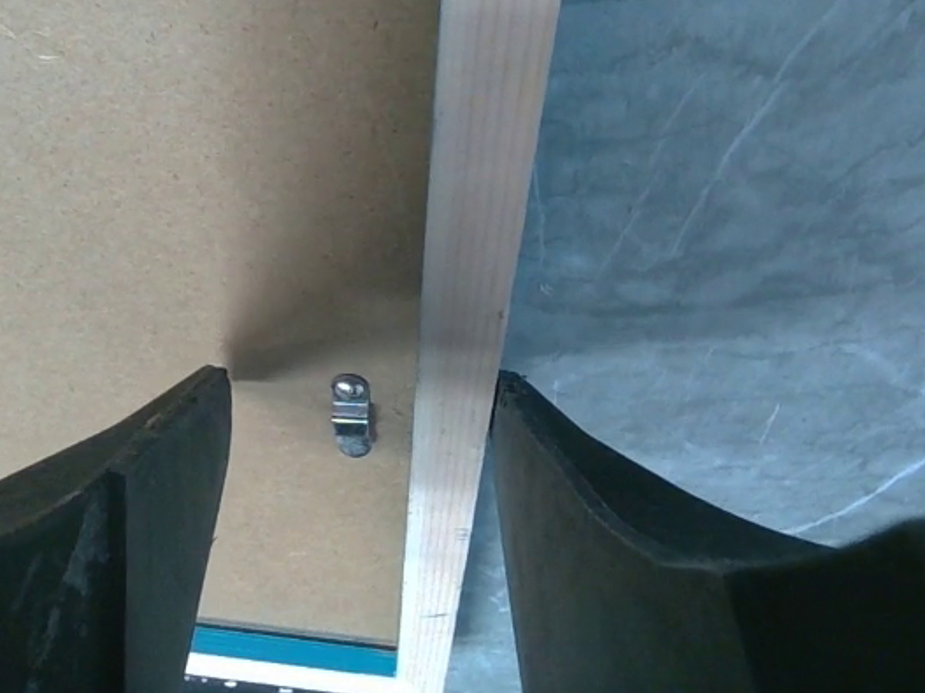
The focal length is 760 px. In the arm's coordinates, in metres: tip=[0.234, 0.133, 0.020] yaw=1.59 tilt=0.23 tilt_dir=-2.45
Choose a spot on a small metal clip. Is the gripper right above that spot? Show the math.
Small metal clip: at (348, 386)
Spot straight below the gripper: (367, 339)
Gap right in the picture ~ -0.004 m
Gap up in the picture ~ -0.013 m
Picture right, in the arm's axes = (cos(yaw), sin(yaw)) = (cos(1.59), sin(1.59)) = (-0.019, 1.000)
Picture up, in the arm's axes = (-sin(yaw), cos(yaw)) = (-1.000, -0.019)
Move = gap right * picture right + gap up * picture up = -0.004 * (-0.019, 1.000) + (-0.013) * (-1.000, -0.019) = (0.013, -0.004) m
New position = tip + move = (0.234, 0.133) + (0.013, -0.004) = (0.247, 0.129) m
Distance to move = sqrt(0.013**2 + (-0.004)**2) = 0.014 m
Lined up (within 0.02 m)? 0.014 < 0.02, so yes
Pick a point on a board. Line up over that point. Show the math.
Board: at (28, 102)
Spot straight below the gripper: (367, 339)
Gap right in the picture ~ -0.058 m
Gap up in the picture ~ 0.051 m
Picture right, in the arm's axes = (cos(yaw), sin(yaw)) = (cos(1.59), sin(1.59)) = (-0.019, 1.000)
Picture up, in the arm's axes = (-sin(yaw), cos(yaw)) = (-1.000, -0.019)
Move = gap right * picture right + gap up * picture up = -0.058 * (-0.019, 1.000) + 0.051 * (-1.000, -0.019) = (-0.050, -0.059) m
New position = tip + move = (0.234, 0.133) + (-0.050, -0.059) = (0.184, 0.074) m
Distance to move = sqrt((-0.050)**2 + (-0.059)**2) = 0.077 m
Lined up before moving (within 0.02 m)? 0.077 >= 0.02, so no
